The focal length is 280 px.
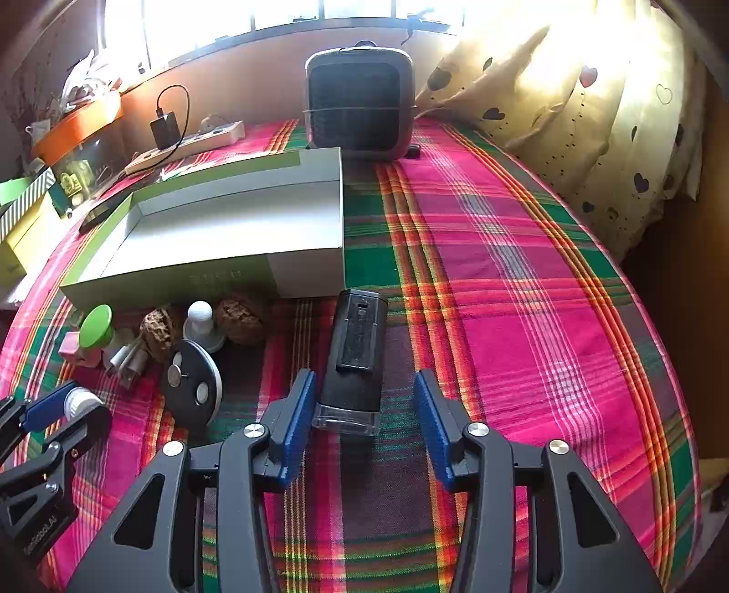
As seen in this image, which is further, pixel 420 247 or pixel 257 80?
pixel 257 80

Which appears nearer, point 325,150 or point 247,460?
point 247,460

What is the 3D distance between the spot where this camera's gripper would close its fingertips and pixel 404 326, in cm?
3.8

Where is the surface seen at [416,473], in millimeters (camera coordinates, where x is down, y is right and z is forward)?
(70, 23, 101)

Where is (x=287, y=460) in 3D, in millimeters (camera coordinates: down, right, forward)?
(44, -21, 69)

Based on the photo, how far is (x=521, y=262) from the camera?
0.588 feet

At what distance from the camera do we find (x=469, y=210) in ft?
0.73

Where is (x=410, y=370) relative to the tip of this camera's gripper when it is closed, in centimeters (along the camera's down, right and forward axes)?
(-0.5, 2.2, 0.2)

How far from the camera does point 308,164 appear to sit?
23.0 centimetres

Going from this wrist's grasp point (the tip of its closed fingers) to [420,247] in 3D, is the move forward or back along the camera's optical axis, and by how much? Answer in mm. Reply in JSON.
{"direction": "forward", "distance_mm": 58}

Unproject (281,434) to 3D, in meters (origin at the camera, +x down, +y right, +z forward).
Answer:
(0.038, -0.024, 0.075)

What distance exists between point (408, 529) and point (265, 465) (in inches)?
2.60

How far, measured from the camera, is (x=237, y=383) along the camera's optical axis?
0.417ft

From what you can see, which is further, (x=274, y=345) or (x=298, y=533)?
(x=274, y=345)

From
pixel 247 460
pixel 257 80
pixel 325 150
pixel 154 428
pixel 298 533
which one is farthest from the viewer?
pixel 257 80

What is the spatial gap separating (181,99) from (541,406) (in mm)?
764

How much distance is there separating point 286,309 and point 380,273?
6.0 centimetres

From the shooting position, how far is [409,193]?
9.29 inches

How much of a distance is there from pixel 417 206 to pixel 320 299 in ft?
0.41

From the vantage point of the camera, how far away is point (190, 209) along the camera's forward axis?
23.4 centimetres

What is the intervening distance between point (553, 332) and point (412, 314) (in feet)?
0.29

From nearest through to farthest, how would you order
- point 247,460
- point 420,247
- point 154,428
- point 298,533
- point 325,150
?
point 247,460 < point 298,533 < point 154,428 < point 420,247 < point 325,150

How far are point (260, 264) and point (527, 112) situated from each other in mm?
589

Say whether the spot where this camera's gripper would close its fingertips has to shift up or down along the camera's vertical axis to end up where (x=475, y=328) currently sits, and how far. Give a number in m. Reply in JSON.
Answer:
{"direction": "up", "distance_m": 0.024}

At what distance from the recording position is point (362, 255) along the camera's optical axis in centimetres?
18.2

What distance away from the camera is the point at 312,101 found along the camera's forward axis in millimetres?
232

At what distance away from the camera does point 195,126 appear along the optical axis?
1.484 feet
